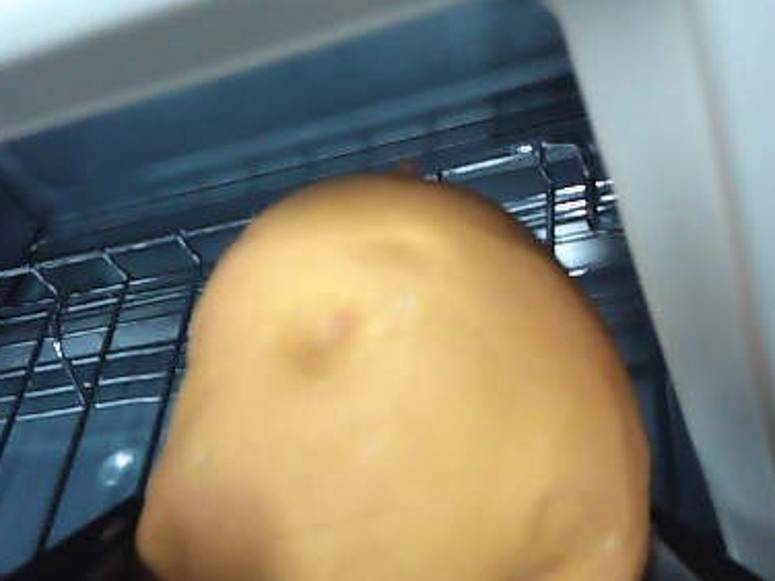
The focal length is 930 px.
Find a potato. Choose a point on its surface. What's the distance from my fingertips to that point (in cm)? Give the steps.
Where the fingertips would meet: pixel (382, 518), depth: about 13.4 cm
Potato: pixel (392, 532), depth: about 9.0 cm
Forward = object depth - fingertip depth = 9.0 - 13.4 = -4.4 cm
Right of the fingertips: about 0.1 cm
Down from the fingertips: about -0.7 cm
Distance = sqrt(forward^2 + right^2 + down^2) = sqrt((-4.4)^2 + 0.1^2 + (-0.7)^2) = 4.5 cm
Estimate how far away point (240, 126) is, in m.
0.360
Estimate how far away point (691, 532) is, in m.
0.119
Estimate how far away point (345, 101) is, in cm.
34.8
